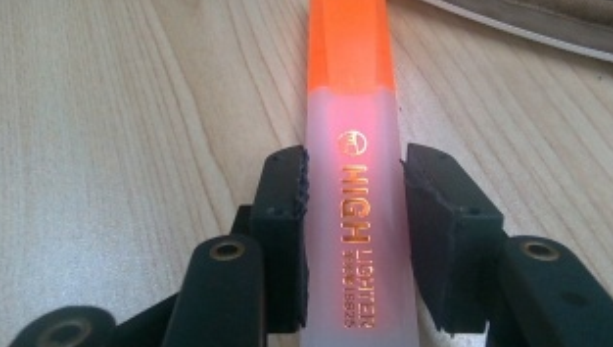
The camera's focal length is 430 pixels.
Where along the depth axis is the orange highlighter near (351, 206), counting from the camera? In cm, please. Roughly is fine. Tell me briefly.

The z-distance from the camera to the orange highlighter near (351, 206) is 8 centimeters.

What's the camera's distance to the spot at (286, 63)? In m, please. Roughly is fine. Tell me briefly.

Along the camera's viewing axis, the spot at (286, 63) is 0.13 meters out.

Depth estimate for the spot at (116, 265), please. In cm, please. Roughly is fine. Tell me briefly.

From the lens, the spot at (116, 265) is about 11 centimeters away.

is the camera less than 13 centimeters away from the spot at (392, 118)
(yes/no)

yes

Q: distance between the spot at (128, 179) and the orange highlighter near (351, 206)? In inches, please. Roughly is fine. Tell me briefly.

Straight-line distance, the spot at (128, 179) to the orange highlighter near (351, 206): 3 inches.

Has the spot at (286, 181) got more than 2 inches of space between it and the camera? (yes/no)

yes

